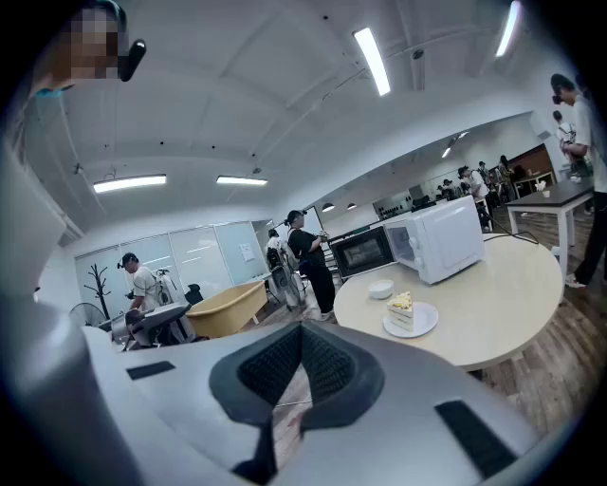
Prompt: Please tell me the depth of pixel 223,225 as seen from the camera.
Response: It's 354 centimetres away.

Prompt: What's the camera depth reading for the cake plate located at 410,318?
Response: Estimated at 28 centimetres.

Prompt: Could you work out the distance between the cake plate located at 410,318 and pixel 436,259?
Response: Just about 25 centimetres.

